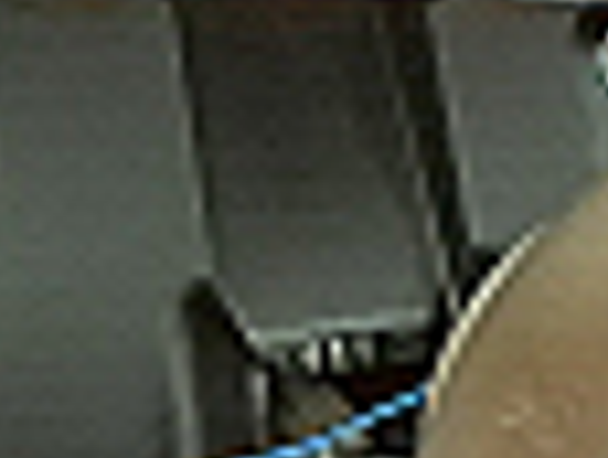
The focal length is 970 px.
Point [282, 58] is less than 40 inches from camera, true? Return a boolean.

True

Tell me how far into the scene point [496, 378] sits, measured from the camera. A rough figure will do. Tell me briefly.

7 inches.

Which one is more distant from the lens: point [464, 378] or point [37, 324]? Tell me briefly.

Farther: point [37, 324]

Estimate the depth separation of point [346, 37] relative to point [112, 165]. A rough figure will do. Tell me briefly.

Around 5 inches, I think.

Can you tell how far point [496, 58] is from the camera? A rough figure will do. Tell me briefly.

27 inches, roughly.

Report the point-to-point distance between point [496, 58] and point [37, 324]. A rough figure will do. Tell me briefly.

Around 15 inches, point to point.

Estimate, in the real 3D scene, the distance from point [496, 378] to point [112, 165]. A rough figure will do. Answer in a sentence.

I get 16 inches.

